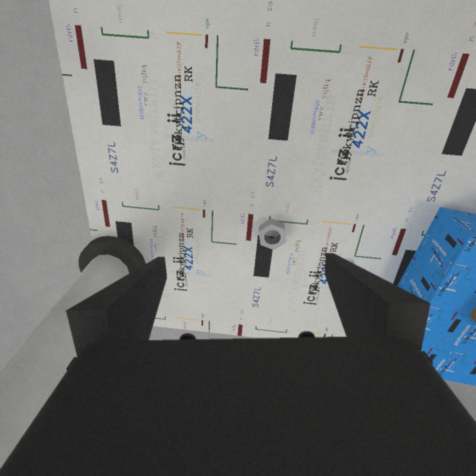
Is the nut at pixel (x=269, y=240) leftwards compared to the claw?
No.
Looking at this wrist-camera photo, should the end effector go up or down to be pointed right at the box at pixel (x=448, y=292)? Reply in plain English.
Down, in its own frame.
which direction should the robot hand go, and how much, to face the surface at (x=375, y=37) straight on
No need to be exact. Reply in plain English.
Move 125 mm right and 142 mm up.
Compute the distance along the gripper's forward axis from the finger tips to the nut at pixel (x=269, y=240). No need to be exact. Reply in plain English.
Around 240 mm to go.
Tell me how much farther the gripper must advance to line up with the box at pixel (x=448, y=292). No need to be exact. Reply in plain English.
Roughly 166 mm.
